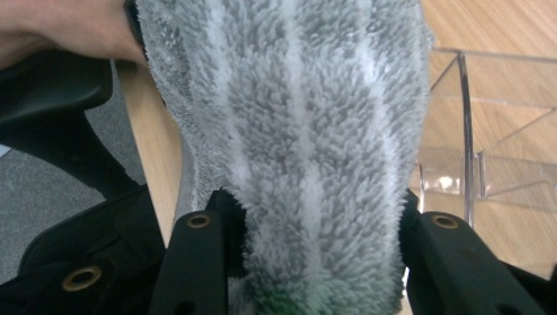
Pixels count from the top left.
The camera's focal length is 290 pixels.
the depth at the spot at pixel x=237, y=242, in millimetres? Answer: approximately 77 mm
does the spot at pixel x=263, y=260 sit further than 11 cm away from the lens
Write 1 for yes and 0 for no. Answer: 0
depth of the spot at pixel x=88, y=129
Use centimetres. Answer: approximately 35.0 cm
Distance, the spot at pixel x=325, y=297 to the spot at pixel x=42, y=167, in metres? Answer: approximately 1.189 m
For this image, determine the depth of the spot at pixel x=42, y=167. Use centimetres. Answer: approximately 94.9 cm
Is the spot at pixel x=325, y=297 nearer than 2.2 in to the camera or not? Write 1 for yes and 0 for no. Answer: 0
